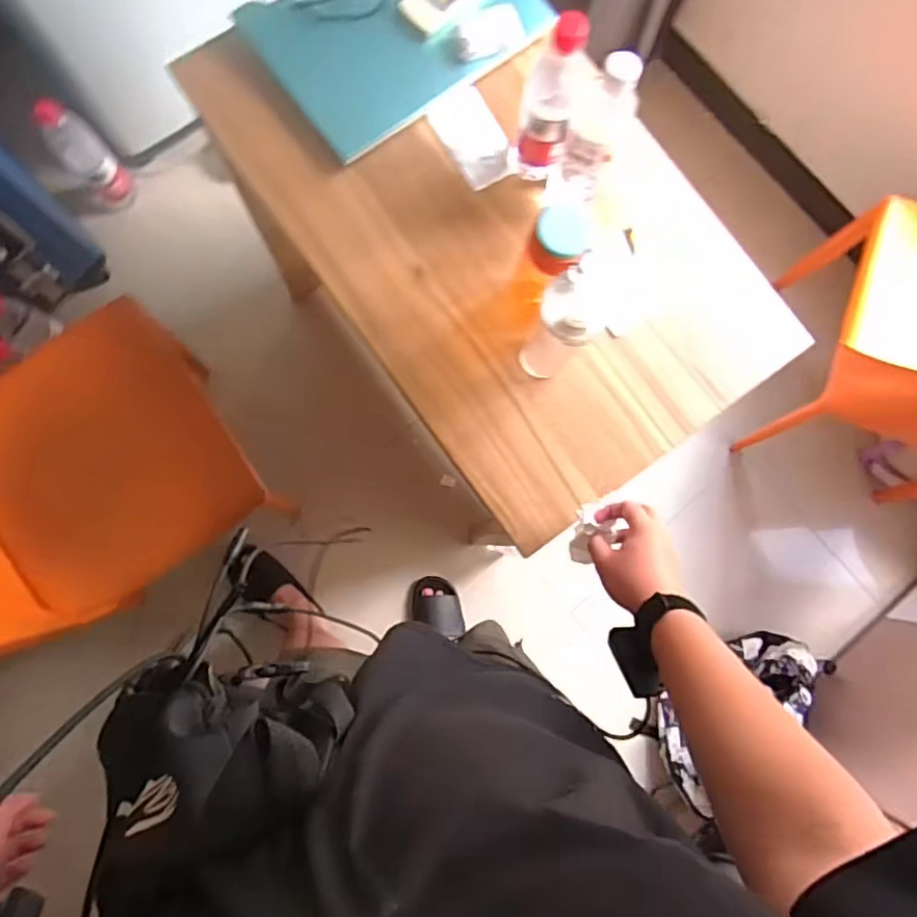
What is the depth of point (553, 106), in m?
0.696
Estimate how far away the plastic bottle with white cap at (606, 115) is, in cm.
71.4
